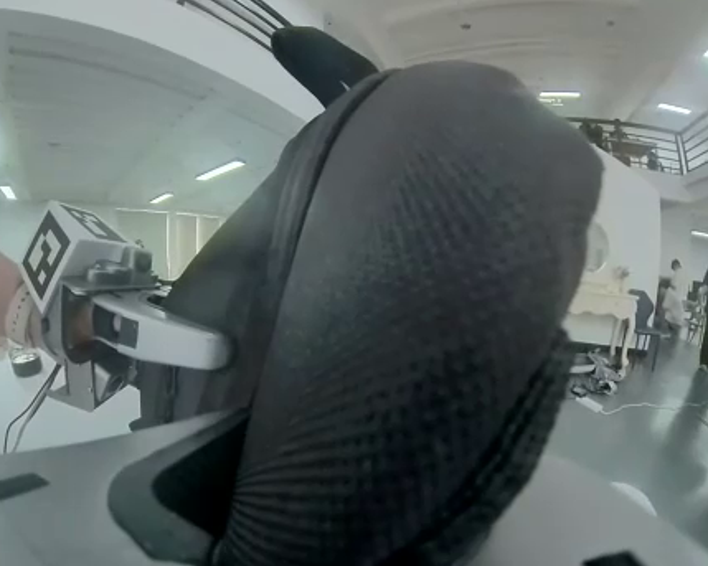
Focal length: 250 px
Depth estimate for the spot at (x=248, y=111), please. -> Looks like 1.77 meters.
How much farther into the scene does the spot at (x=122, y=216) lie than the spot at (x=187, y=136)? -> My estimate is 1.45 meters.
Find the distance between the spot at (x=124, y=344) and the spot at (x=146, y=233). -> About 5.75 meters, straight-line.
